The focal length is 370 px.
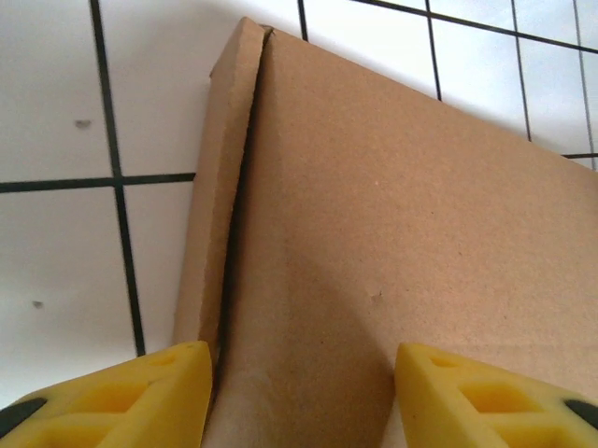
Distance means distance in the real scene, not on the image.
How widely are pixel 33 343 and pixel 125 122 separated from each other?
0.092 meters

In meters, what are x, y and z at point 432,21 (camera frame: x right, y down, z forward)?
(0.090, -0.137, 0.245)

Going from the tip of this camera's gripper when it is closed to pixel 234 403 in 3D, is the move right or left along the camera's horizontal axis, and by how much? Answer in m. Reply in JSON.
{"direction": "left", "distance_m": 0.018}

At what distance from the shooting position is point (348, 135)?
0.417 feet

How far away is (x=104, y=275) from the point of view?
0.146 meters

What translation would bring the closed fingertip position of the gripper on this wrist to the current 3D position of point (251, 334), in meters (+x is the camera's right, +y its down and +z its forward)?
(-0.014, -0.005, 0.006)

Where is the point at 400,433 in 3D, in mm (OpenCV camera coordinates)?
(26, 53, 94)

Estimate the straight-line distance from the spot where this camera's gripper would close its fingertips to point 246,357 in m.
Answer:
0.016

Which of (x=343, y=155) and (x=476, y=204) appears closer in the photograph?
(x=343, y=155)

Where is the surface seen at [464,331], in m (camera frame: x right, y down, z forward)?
(0.055, 0.035, 0.121)

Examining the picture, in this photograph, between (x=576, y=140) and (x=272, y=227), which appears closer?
(x=272, y=227)

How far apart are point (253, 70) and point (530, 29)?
290 millimetres

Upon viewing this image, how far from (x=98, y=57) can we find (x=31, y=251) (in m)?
0.081

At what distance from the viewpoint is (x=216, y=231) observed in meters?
0.121

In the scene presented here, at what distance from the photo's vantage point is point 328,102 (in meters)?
0.129

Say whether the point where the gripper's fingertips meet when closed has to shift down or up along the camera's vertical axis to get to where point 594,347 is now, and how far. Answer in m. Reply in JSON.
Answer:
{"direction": "down", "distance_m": 0.019}

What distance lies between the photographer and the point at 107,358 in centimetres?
14.5

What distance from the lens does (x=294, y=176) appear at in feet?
0.357

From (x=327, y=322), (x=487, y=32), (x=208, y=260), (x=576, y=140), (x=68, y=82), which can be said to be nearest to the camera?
(x=327, y=322)

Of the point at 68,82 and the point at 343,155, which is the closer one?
the point at 343,155

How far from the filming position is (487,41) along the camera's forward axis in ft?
0.894

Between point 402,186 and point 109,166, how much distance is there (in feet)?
0.379

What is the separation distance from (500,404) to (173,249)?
13.1cm

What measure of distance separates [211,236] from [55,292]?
0.228 feet

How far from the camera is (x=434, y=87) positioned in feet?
0.794

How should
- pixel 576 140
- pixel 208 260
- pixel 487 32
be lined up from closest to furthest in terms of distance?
pixel 208 260
pixel 487 32
pixel 576 140

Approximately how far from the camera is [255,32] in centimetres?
12.8
